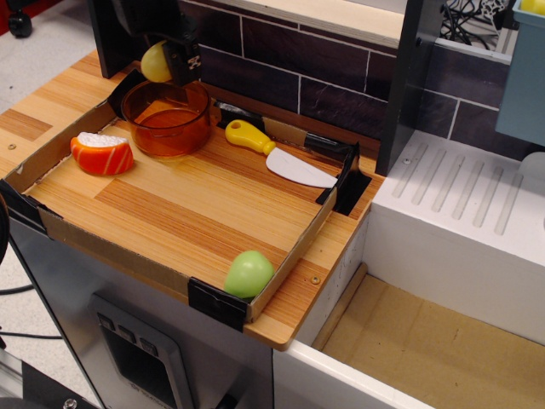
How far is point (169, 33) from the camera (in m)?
0.437
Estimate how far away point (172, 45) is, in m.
0.450
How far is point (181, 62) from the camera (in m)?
0.455
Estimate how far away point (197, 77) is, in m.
0.487
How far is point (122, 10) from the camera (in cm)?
42.0
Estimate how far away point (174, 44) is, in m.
0.446
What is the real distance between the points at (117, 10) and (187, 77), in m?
0.084
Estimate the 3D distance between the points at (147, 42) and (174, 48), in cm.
5.8
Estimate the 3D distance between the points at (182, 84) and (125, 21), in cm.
8.0
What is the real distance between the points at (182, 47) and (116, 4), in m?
0.063
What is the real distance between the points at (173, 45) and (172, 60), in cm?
1.2
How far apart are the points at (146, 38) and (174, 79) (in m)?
0.054
